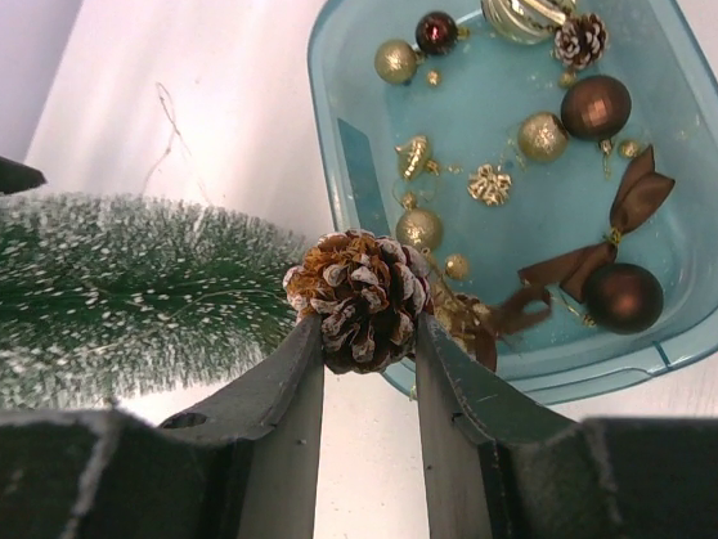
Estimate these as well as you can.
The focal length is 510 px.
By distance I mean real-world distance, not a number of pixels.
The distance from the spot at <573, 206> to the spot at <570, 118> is sixty-five millimetres.
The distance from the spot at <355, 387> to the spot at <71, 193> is four hundred eighty-four millimetres.
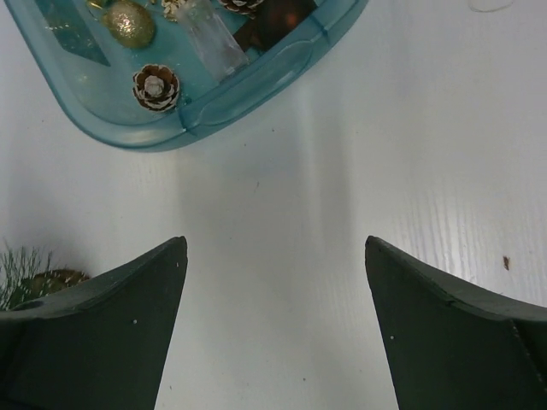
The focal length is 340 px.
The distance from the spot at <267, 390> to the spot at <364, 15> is three hundred twenty-six millimetres.
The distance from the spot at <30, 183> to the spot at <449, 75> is four hundred ten millimetres.
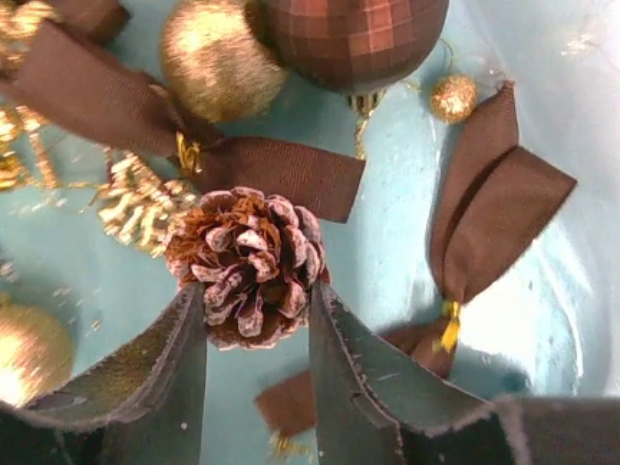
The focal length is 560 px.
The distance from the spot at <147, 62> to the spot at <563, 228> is one hundred forty-four millimetres.
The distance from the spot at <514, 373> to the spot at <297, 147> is one hundred one millimetres.
